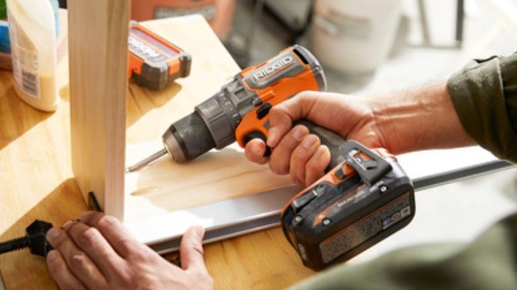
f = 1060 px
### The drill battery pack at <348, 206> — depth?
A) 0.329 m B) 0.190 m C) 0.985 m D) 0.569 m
C

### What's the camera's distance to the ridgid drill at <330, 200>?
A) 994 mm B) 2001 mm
A

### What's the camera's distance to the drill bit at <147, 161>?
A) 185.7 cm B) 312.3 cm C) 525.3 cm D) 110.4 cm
D

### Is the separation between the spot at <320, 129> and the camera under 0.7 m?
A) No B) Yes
A

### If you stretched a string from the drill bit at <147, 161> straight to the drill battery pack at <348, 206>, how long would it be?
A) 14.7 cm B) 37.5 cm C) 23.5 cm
C

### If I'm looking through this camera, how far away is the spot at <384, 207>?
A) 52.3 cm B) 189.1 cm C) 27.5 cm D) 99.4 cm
D

